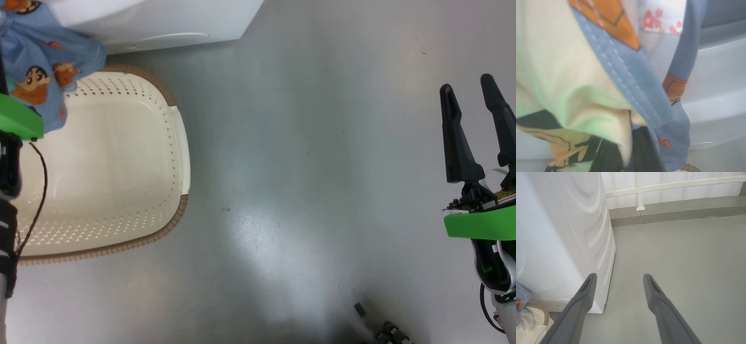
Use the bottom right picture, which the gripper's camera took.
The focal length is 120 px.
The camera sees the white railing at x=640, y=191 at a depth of 101.5 cm.
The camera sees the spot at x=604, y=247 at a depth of 50.4 cm.
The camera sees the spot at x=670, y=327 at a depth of 6.3 cm.
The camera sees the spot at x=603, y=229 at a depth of 50.8 cm.
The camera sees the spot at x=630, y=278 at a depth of 58.1 cm.
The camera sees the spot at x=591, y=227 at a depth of 37.1 cm.
